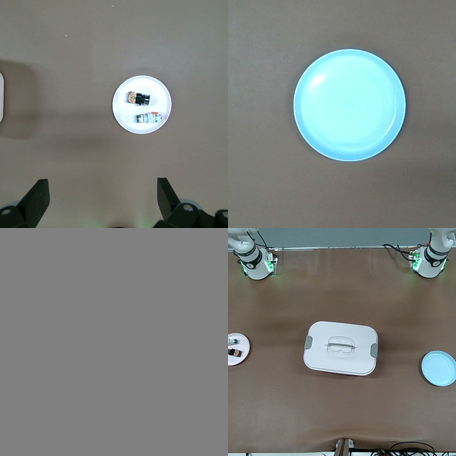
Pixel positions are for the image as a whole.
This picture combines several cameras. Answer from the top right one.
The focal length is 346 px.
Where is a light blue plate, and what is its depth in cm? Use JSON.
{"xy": [349, 105], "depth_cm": 58.6}
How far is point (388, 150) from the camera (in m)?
0.598
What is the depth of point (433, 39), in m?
0.580
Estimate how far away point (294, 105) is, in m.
0.573
